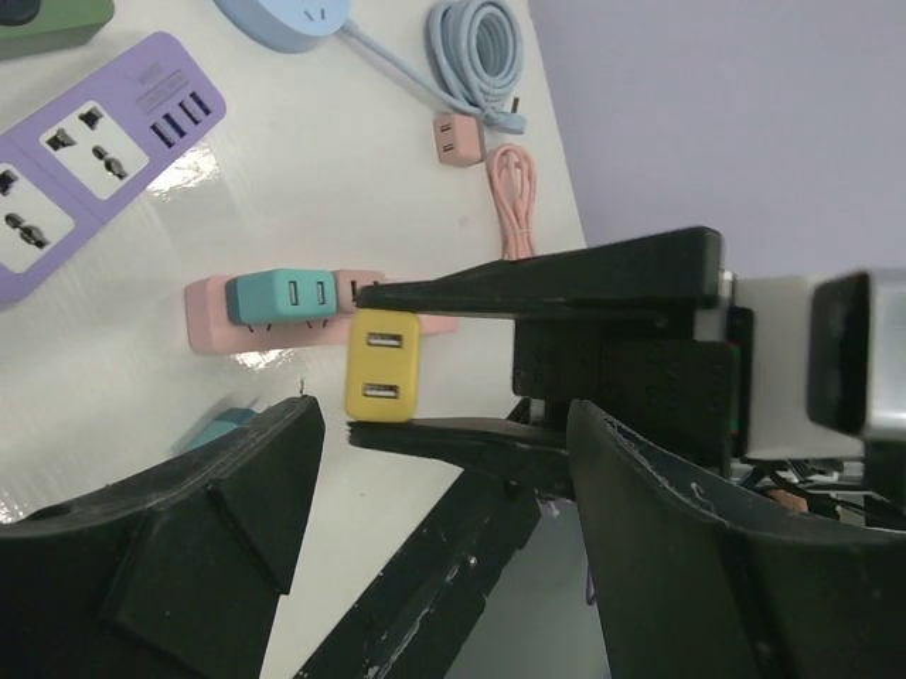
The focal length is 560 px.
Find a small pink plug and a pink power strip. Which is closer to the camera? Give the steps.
Small pink plug: pixel (456, 139), depth ≈ 49.5 cm
Pink power strip: pixel (205, 313), depth ≈ 29.5 cm
Compare the depths: 29.5 < 49.5
Answer: pink power strip
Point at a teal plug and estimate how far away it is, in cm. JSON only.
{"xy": [285, 300], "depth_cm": 27.8}
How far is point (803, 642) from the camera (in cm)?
5.0
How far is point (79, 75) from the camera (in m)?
0.272
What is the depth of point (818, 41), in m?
0.594
